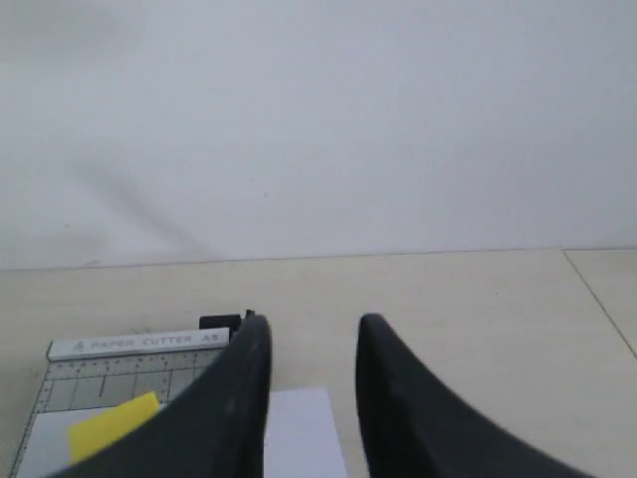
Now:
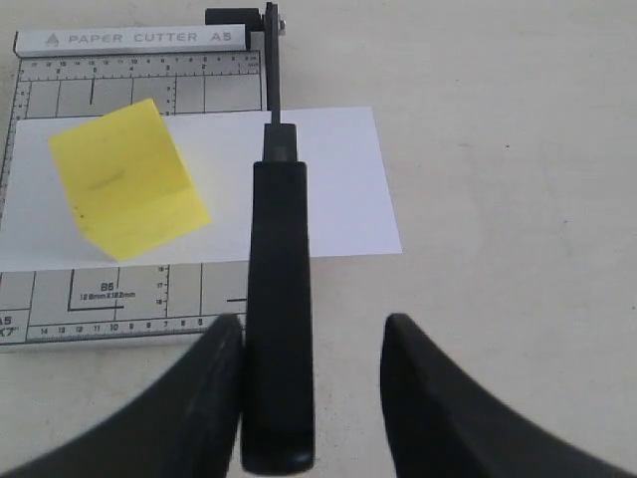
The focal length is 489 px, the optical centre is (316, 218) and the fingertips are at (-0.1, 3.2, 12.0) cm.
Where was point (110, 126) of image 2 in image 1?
[117, 416]
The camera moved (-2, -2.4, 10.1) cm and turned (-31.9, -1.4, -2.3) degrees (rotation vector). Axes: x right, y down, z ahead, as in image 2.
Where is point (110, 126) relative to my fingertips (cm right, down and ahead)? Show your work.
In image 1: (117, 416)
Lens distortion: small
Without the rotation = (117, 416) rotated by (31.9, 1.4, 2.3) degrees = (140, 125)
Disparity in x = 140 - 110 = 30 px
Pixels from centre = 140 - 316 = -176 px
Depth = (focal length * move right - pixels from centre * move ahead) / disparity = (489 * (-2) - (-176) * 10.1) / 30 = (-978 - (-1777.6)) / 30 = 799.6 / 30 = 26.7 cm
Right of the camera = (x - centre x) * depth / focal length = (110 - 316) * 26.7 / 489 = -11.2 cm
Down from the camera = (y - centre y) * depth / focal length = (126 - 218) * 26.7 / 489 = -5.0 cm
From the fingertips = (right, down, depth) - fingertips = (-11.2, -5.0, 26.7) - (-0.1, 3.2, 12.0) = (-11.1, -8.2, 14.7) cm
Would the fingertips close on that exact spot? no
